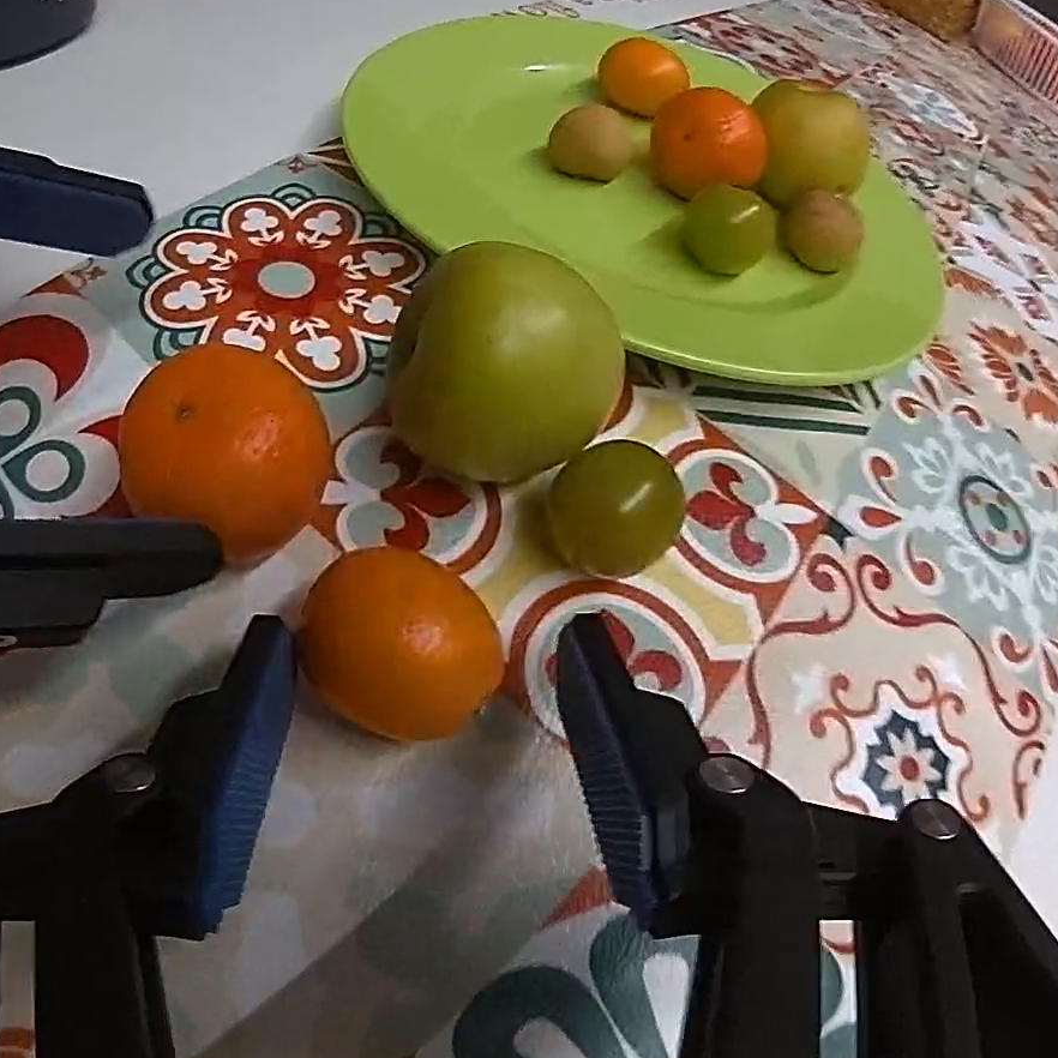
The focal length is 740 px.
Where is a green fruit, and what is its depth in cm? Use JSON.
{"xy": [505, 353], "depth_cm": 13.0}
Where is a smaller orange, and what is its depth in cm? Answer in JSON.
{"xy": [704, 137], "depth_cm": 21.0}
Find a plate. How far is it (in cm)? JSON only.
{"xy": [451, 109], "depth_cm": 24.6}
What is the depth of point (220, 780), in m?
0.076
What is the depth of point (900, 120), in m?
0.349
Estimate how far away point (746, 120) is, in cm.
20.7
